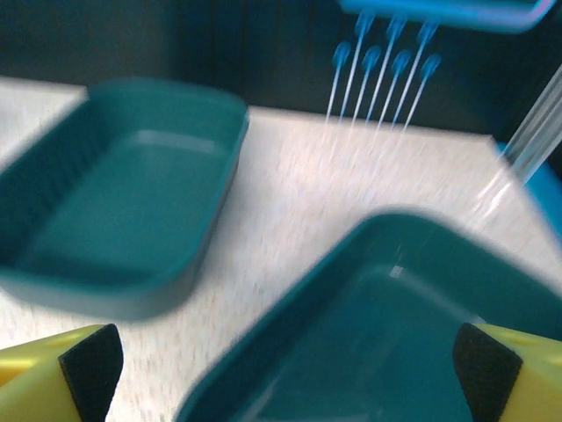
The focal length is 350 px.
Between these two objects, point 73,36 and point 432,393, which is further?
point 73,36

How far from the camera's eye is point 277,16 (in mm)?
388

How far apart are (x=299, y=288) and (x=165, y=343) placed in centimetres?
10.9

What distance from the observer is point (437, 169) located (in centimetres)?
41.6

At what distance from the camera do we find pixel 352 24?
391 millimetres

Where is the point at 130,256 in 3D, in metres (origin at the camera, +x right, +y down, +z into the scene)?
(-0.125, 0.034, 0.283)

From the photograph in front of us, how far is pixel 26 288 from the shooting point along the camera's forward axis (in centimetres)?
20.6

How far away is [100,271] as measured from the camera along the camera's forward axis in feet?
0.89

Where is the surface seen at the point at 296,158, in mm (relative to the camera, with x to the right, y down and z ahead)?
(16, -65, 400)

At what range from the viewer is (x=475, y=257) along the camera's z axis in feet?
0.83

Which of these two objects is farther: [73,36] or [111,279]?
[73,36]

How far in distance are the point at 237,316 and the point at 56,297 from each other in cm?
12.0

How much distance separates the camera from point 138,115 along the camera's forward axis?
0.37 m

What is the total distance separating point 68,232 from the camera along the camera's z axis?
29.3 cm

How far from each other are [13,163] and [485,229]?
16.83 inches

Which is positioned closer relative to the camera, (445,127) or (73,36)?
(73,36)

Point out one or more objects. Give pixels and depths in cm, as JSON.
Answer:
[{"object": "dark teal tub", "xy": [124, 211], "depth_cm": 31.5}]

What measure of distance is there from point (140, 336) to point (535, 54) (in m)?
0.52
